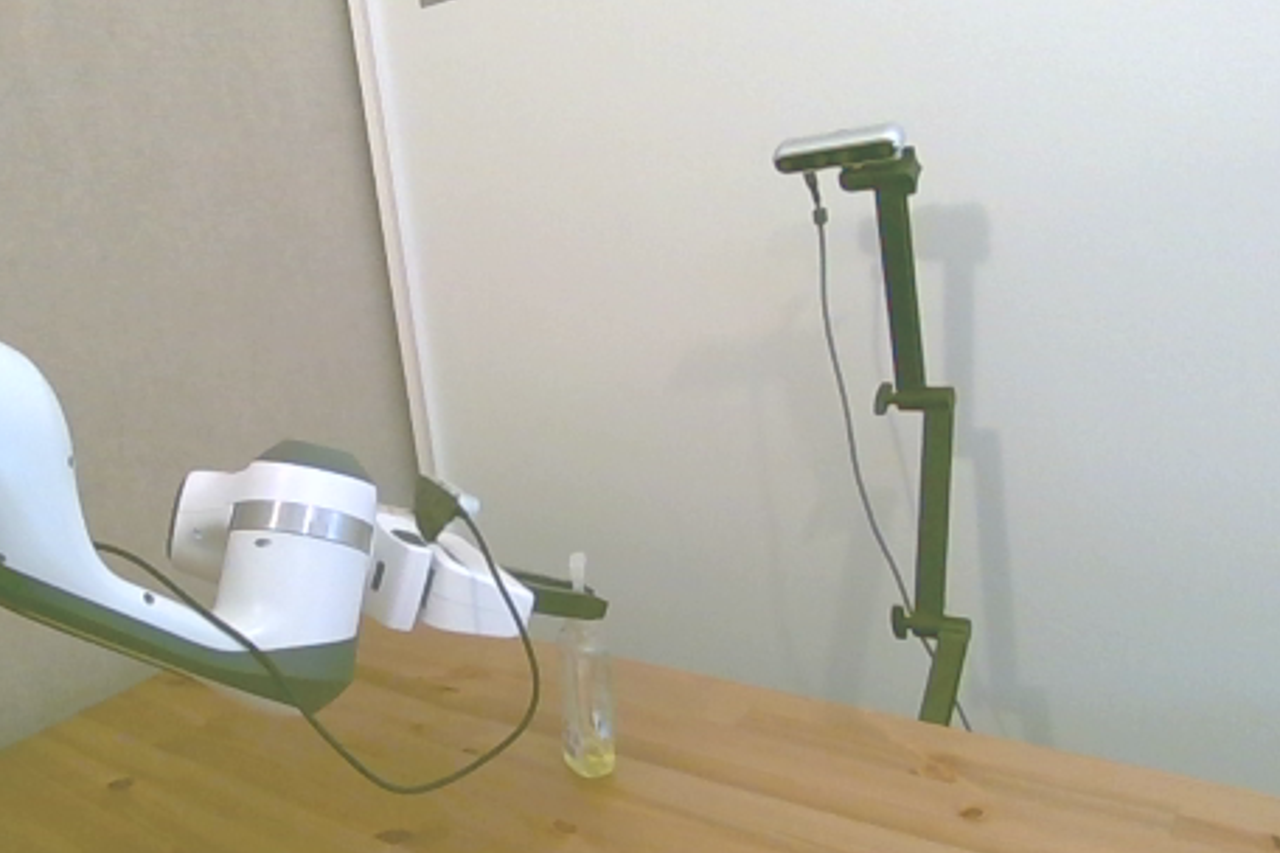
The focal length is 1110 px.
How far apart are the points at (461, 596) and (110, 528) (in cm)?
27.3
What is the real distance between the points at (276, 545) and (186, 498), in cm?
11.3
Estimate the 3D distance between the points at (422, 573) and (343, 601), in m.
0.083
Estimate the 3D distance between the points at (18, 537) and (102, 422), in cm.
7.3
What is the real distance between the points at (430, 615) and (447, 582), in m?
0.028
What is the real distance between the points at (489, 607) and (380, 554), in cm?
9.1
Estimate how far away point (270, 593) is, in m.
0.704
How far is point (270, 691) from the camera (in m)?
0.693
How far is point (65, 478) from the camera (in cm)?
57.2
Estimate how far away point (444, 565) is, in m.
0.796
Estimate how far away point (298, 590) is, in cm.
70.7
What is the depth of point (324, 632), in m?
0.709
